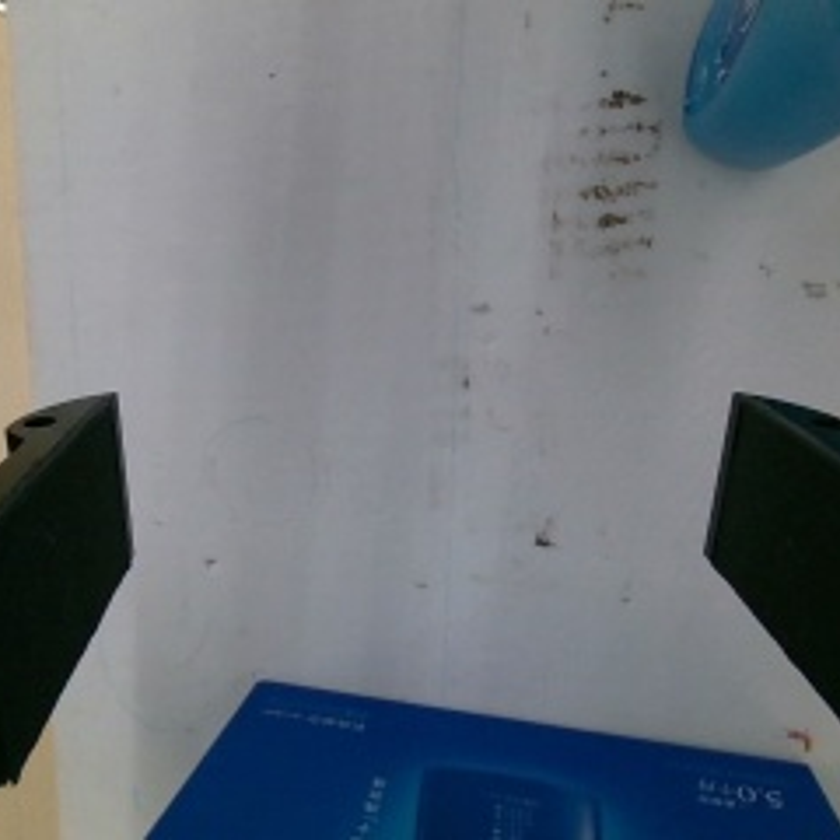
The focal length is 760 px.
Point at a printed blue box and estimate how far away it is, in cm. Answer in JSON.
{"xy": [330, 764], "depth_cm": 30.9}
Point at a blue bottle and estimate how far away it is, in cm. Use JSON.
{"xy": [803, 61], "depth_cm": 18.5}
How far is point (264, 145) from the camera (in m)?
0.326
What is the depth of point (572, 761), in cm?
31.6
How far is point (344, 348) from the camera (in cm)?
33.3
